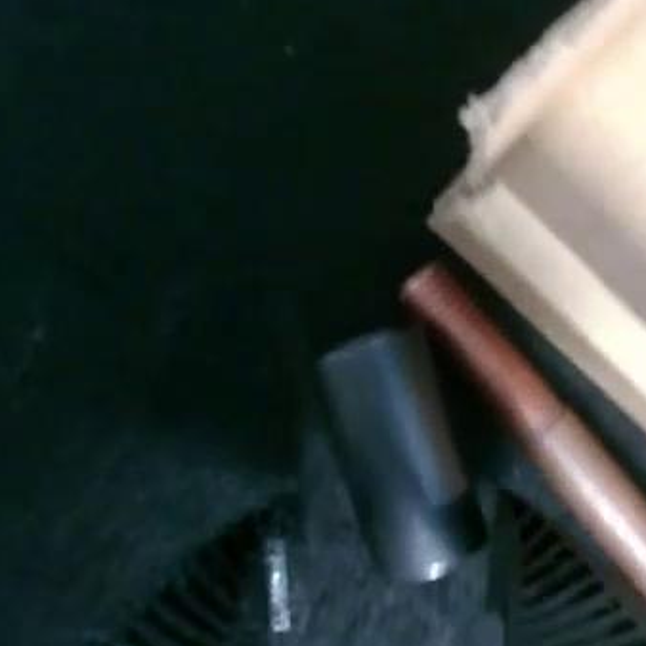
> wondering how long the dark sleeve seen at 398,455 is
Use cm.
Maybe 3.6 cm.
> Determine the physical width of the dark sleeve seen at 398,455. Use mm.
I'd estimate 16 mm.
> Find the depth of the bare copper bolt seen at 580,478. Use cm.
Maybe 13.0 cm.
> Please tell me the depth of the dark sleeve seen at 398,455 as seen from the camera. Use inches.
Roughly 4.8 in from the viewpoint.
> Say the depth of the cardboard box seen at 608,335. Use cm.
I'd estimate 10.5 cm.
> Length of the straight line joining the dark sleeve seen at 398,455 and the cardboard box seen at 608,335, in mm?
Straight line: 34 mm.
